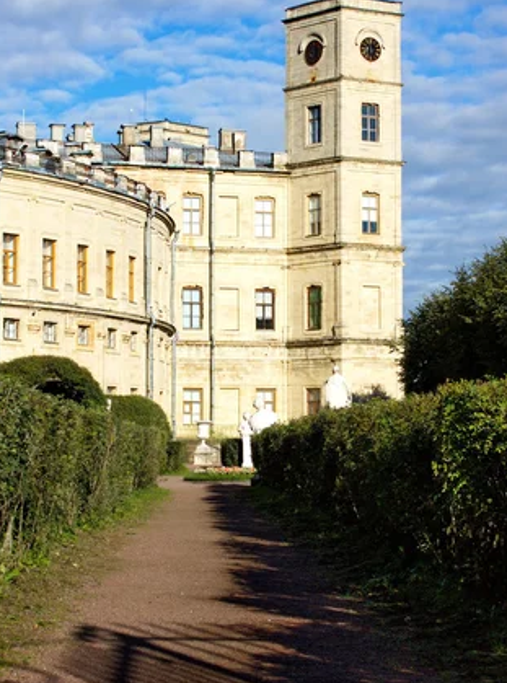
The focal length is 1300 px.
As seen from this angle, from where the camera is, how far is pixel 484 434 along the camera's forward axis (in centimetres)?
945

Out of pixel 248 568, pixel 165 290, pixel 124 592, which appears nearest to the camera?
pixel 124 592

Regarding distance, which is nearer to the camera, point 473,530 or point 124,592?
point 473,530

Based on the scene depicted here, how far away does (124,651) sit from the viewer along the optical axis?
8776 mm

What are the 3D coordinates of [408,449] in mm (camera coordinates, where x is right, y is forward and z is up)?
(1459, 12203, -1013)

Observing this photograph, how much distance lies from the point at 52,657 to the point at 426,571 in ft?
13.6

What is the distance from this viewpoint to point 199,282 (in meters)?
75.6

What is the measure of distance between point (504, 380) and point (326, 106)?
63.5 m

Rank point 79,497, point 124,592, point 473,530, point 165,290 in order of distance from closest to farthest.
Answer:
point 473,530, point 124,592, point 79,497, point 165,290

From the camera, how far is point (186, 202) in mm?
75454

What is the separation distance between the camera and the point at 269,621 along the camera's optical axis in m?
10.1

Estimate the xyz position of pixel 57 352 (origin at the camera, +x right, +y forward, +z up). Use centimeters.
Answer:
(-842, 5599, -49)

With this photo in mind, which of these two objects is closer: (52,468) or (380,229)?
(52,468)

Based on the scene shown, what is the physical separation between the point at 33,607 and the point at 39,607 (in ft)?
0.19

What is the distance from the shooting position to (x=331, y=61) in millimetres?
72447

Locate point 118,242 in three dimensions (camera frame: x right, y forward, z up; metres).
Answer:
(-6.33, 60.65, 4.66)

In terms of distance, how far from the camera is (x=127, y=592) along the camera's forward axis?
1202 cm

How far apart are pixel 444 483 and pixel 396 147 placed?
64602mm

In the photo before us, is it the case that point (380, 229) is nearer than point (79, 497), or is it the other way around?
point (79, 497)

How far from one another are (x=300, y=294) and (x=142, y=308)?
568 inches

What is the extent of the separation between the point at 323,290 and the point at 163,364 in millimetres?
10730

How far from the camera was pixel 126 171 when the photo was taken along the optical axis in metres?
74.0

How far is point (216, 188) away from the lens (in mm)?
75272
